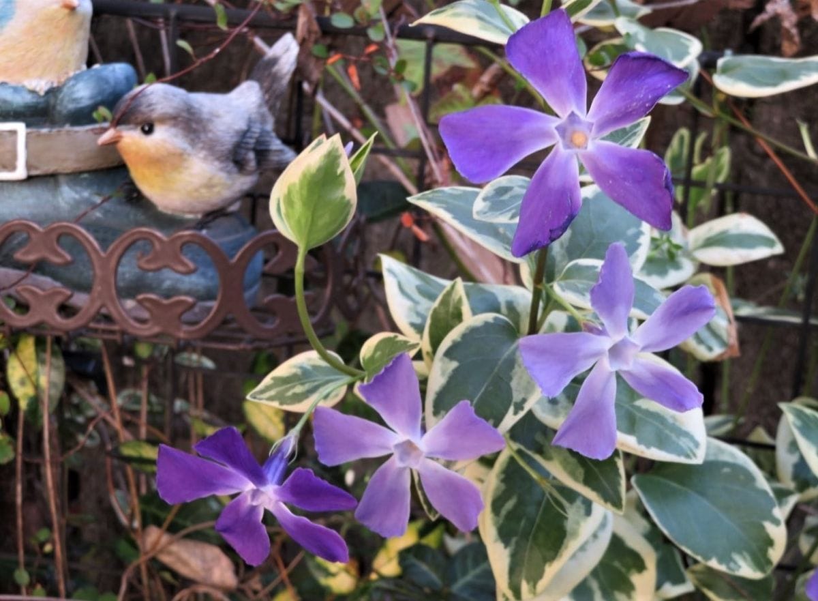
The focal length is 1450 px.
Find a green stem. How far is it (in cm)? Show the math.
Location: (308, 323)
Endpoints: (298, 247), (356, 378)
Span in pixels = √((356 − 298)² + (378 − 247)²) = 143 px
Real span ≈ 2.7 cm
Depth = focal length × real span ÷ span in pixels = 1450 × 2.7 ÷ 143 = 27.4 cm
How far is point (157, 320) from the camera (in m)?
0.338
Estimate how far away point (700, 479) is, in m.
0.355
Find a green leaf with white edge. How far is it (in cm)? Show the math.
Location: (638, 424)
Endpoints: (540, 398), (705, 442)
Span in pixels = √((705 − 540)² + (442 − 398)²) = 171 px
Real span ≈ 3.7 cm
Depth = focal length × real span ÷ span in pixels = 1450 × 3.7 ÷ 171 = 31.4 cm
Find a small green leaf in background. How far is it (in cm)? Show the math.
Location: (315, 194)
Endpoints: (297, 244), (336, 135)
Span in pixels = √((336 − 297)² + (244 − 135)²) = 116 px
Real span ≈ 2.2 cm
Depth = focal length × real span ÷ span in pixels = 1450 × 2.2 ÷ 116 = 27.5 cm
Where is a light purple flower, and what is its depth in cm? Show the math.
Location: (568, 134)
Endpoints: (442, 137), (686, 78)
Span in pixels = √((686 − 442)² + (137 − 78)²) = 251 px
Real span ≈ 4.3 cm
Depth = focal length × real span ÷ span in pixels = 1450 × 4.3 ÷ 251 = 24.8 cm
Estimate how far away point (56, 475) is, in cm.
44.5
